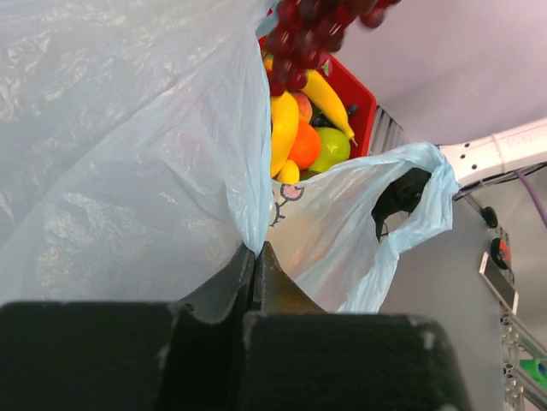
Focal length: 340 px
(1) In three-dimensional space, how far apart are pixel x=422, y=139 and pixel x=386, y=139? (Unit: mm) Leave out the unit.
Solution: 122
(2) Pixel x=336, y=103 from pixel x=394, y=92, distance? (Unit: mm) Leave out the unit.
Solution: 291
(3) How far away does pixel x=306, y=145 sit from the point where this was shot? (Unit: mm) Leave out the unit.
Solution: 476
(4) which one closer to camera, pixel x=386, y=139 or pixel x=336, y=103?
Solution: pixel x=336, y=103
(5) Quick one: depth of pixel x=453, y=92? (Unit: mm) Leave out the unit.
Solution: 709
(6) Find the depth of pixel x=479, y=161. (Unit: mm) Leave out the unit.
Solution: 469
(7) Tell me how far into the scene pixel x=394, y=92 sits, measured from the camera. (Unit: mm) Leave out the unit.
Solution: 755
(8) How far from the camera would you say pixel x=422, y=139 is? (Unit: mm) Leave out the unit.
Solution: 817
